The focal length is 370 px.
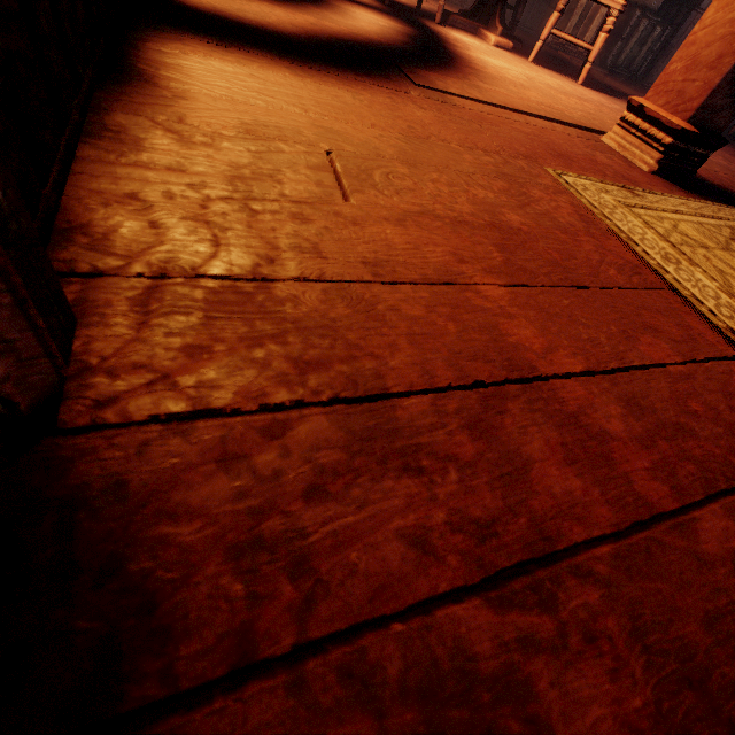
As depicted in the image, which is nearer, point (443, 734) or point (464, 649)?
point (443, 734)

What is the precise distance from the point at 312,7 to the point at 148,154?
210 cm

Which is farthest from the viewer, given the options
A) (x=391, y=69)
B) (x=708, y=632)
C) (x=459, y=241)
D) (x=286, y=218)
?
(x=391, y=69)

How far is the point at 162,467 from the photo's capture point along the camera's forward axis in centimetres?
35

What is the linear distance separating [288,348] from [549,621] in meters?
0.42

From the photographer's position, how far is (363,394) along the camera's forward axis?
0.48m

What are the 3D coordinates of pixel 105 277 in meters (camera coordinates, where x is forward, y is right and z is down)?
(0.48, -0.34, -0.12)

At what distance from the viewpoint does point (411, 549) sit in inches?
14.6

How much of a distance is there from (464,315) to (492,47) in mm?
3749

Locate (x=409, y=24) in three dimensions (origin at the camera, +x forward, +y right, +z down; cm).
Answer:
(264, 30, -247)

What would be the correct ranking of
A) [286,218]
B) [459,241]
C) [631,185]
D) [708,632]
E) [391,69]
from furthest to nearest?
[391,69] > [631,185] > [459,241] > [286,218] > [708,632]

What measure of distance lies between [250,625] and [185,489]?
0.13m

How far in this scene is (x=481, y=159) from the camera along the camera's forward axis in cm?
121

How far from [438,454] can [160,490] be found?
30 centimetres

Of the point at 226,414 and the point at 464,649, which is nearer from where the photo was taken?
the point at 464,649

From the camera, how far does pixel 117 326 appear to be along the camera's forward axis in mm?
438

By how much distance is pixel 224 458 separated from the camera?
0.38 meters

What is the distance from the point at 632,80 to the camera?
5.15m

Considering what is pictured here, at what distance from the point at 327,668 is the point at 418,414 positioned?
278 millimetres

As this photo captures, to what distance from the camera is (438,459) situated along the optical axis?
0.45 m

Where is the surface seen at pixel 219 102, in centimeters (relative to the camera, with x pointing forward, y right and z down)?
(91, -37, -66)

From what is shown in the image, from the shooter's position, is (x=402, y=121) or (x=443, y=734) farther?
(x=402, y=121)

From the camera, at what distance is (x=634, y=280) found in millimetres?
936
